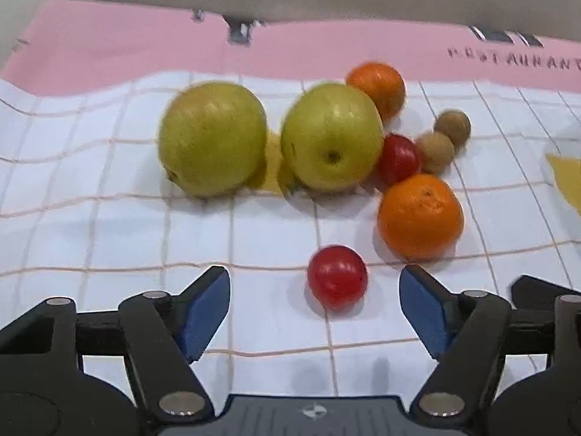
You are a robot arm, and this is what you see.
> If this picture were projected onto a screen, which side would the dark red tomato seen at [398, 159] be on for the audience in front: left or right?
right
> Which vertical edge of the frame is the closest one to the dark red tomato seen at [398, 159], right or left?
right
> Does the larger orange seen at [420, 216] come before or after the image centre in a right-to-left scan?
before
